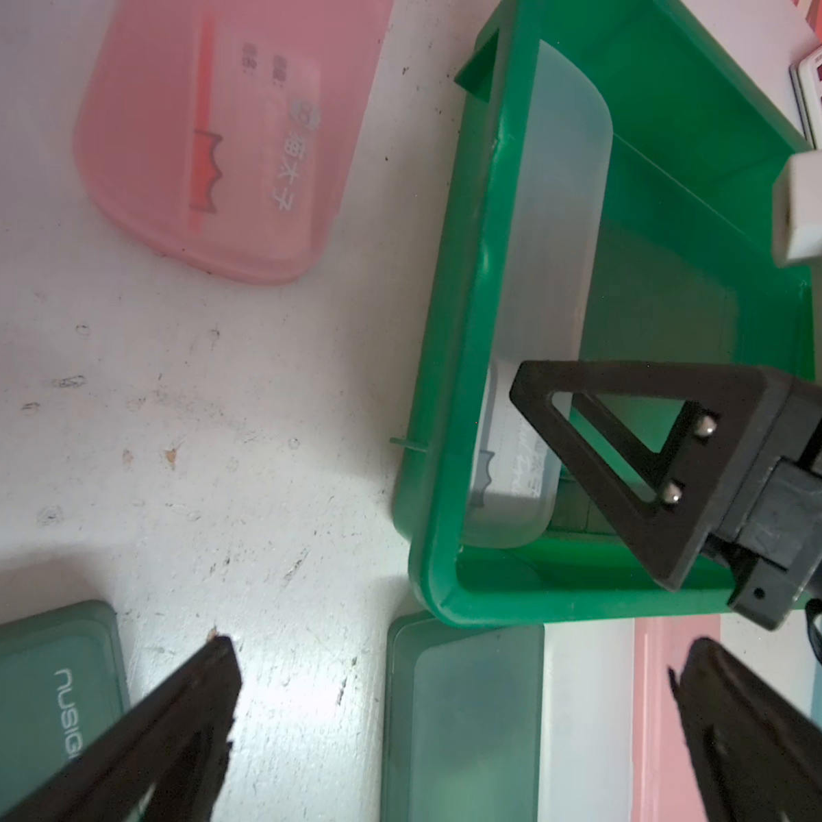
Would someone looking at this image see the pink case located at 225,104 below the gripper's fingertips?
no

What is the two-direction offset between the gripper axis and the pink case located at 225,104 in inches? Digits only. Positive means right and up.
-2.9, 4.0

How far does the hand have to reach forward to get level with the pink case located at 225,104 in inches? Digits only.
4.3

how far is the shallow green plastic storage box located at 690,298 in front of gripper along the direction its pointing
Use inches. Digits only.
9.3

